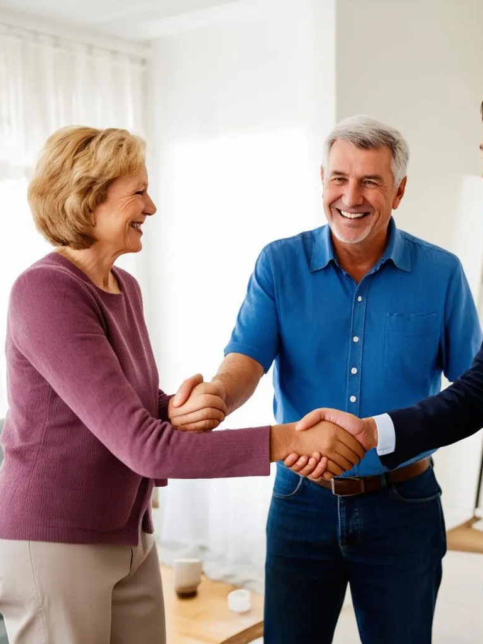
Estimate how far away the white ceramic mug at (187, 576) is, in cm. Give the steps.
Edges: (187, 558), (187, 599)
Real size ≈ 19.1 cm
Size in the image = 599 - 558 = 41 px
Focal length ≈ 770 px
Depth = focal length * real size / size in the image = 770 * 19.1 / 41 = 358.7 cm
